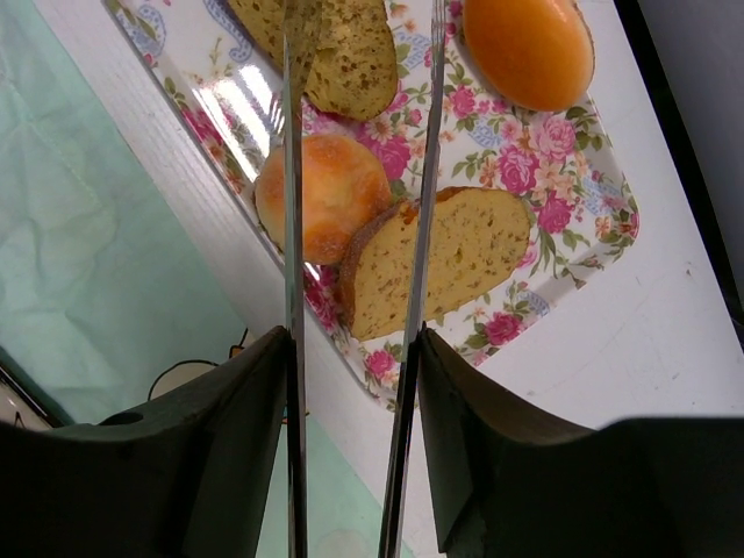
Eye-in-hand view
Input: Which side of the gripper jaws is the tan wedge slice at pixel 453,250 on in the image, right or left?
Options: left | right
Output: right
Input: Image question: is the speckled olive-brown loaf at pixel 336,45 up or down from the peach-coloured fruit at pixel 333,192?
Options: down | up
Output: up
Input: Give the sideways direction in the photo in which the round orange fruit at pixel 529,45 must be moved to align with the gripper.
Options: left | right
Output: left
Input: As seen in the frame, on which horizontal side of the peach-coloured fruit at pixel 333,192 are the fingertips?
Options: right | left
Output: right
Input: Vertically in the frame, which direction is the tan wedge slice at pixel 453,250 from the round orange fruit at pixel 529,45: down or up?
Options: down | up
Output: down
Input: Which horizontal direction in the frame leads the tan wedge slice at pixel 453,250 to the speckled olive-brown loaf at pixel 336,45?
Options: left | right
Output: left
